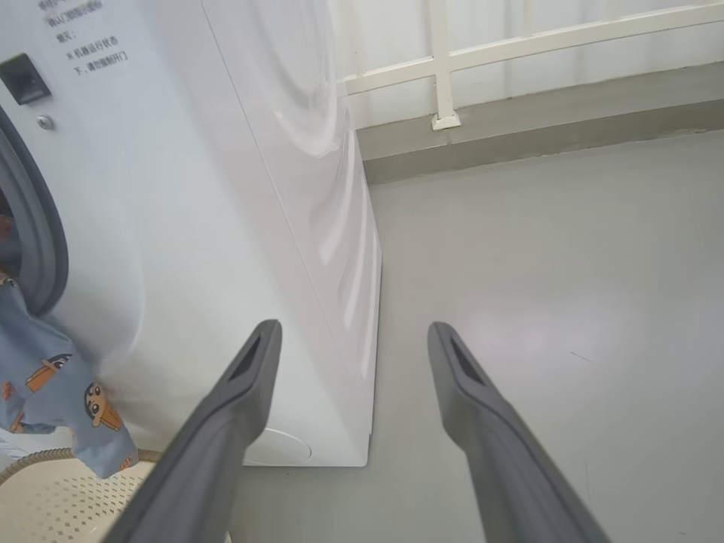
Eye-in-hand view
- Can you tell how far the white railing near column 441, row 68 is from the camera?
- 89.1 cm
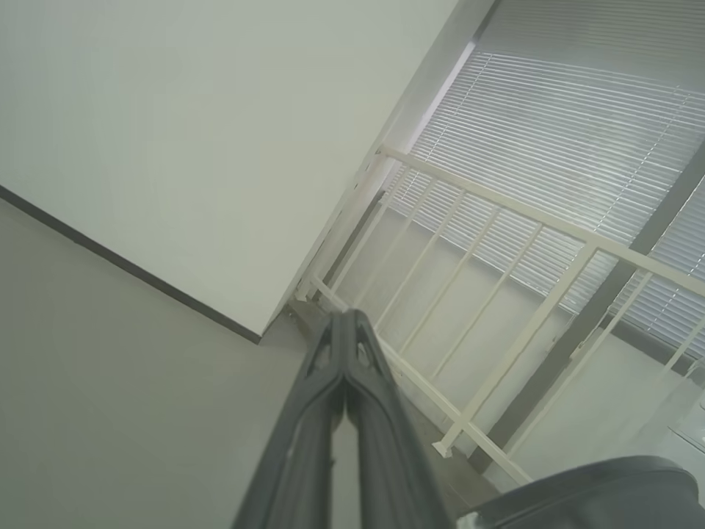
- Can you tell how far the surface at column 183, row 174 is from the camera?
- 125.8 cm
